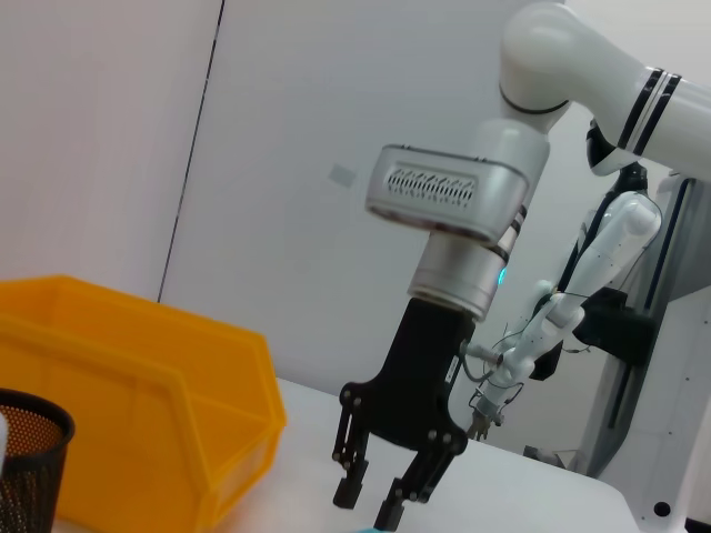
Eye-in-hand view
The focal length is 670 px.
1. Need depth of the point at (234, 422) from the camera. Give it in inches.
20.4 in
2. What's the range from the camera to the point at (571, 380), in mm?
2488 mm
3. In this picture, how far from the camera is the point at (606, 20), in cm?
232.7 cm
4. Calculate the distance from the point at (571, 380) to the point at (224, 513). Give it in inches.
89.0 in
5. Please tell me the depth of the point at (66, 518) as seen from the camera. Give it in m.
0.430 m
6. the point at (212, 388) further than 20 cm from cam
yes
